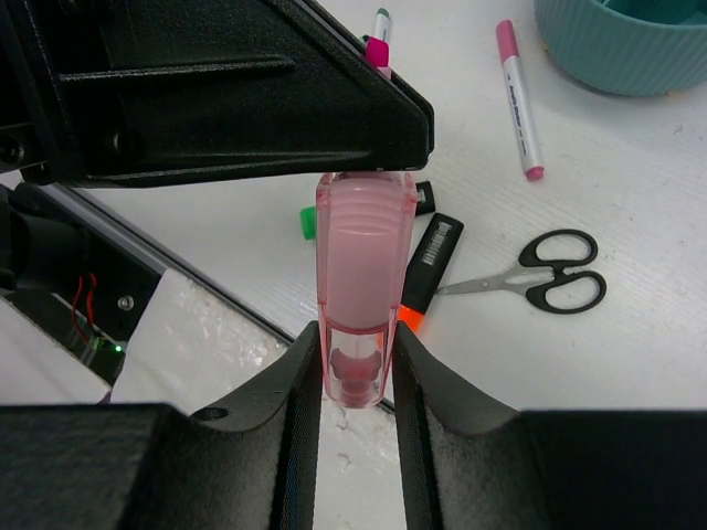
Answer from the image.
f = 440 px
what is distance between pixel (272, 328) and pixel (593, 91)
Report lengths in centimetres.
30.1 cm.
What's the camera's distance to pixel (201, 220) in centimetres?
38.3 cm.
From this vantage point, how far off is pixel (593, 91) in centimetres?
30.7 cm.
Distance from camera to pixel (623, 243) minus distance to pixel (43, 162): what is it in centimetres?
19.7 cm.
How far is pixel (43, 162) away from pixel (48, 145) in centimetres?
0.6 cm.
When you look at this photo, can you tell me which of the two, pixel (48, 145) or pixel (468, 163), is positioned farther away from the camera that took it?
Pixel (468, 163).
Find the depth of pixel (272, 328). Report lengths in centimetres.
35.7 cm.
